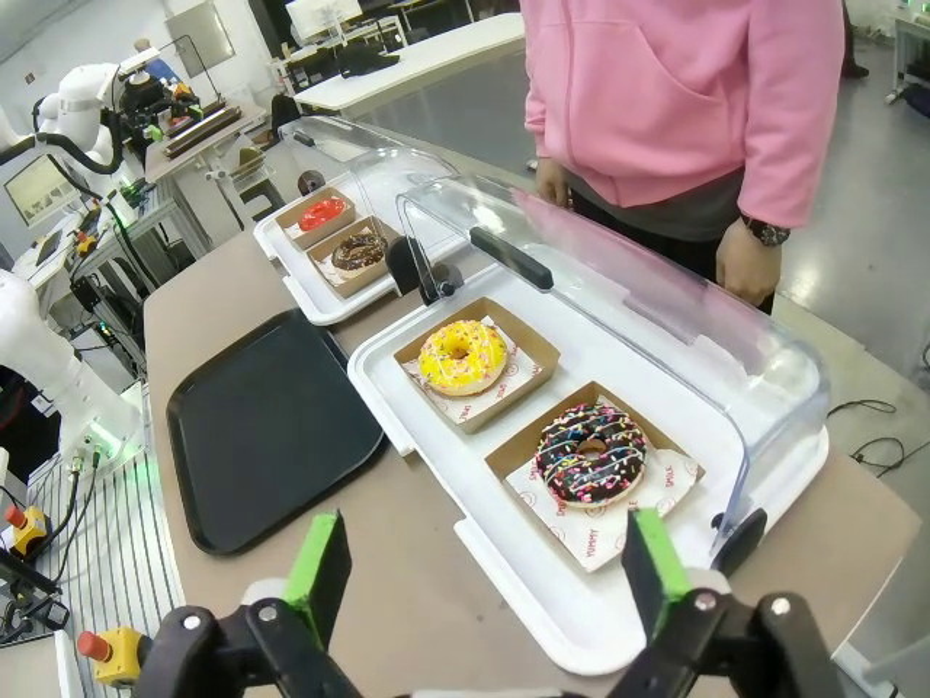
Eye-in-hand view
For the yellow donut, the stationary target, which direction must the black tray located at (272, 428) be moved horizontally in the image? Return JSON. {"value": "right"}
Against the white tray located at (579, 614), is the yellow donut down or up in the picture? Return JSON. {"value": "up"}
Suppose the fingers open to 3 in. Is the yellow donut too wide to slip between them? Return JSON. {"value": true}
